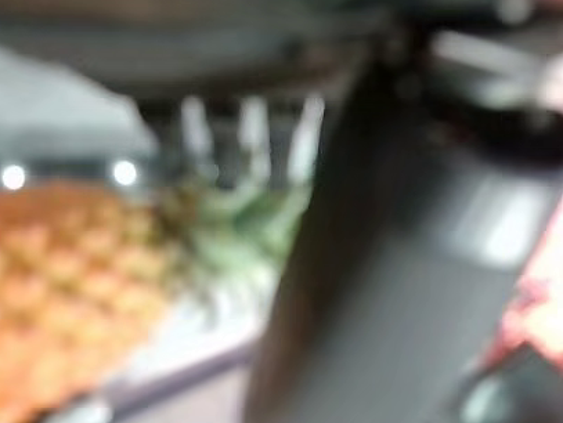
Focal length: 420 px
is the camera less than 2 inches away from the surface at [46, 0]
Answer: no
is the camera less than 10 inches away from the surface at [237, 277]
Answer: yes
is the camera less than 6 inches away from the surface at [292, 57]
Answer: yes
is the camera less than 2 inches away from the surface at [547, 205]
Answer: no
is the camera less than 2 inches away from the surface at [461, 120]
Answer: no
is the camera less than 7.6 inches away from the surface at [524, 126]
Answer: yes
